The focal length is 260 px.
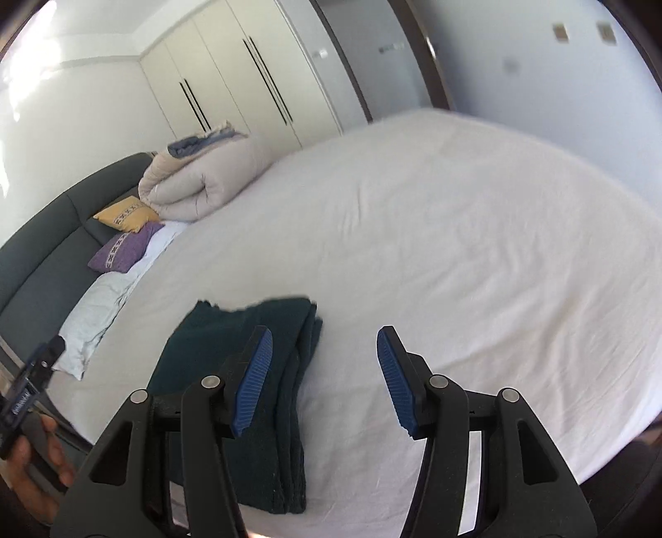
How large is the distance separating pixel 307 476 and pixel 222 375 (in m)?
0.192

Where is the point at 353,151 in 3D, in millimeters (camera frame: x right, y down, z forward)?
(109, -450, 945)

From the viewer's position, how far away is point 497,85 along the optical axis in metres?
1.017

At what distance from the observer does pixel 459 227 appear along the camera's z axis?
0.361 m

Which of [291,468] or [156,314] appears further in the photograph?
[156,314]

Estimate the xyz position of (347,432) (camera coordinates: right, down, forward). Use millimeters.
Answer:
(20, 159, 206)

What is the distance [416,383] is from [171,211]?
1.495m

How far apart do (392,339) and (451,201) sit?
408 mm

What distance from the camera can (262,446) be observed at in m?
0.177

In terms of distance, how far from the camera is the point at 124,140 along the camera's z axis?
1400 mm

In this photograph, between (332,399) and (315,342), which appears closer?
(332,399)

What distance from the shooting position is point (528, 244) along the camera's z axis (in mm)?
269

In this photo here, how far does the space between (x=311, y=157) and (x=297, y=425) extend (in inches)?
45.92

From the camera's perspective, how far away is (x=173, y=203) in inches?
47.61

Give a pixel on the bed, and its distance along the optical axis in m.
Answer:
[476,248], 0.313 m

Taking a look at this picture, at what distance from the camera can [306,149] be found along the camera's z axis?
141.9 centimetres

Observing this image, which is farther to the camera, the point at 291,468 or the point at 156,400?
the point at 291,468

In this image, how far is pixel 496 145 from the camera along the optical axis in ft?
1.698
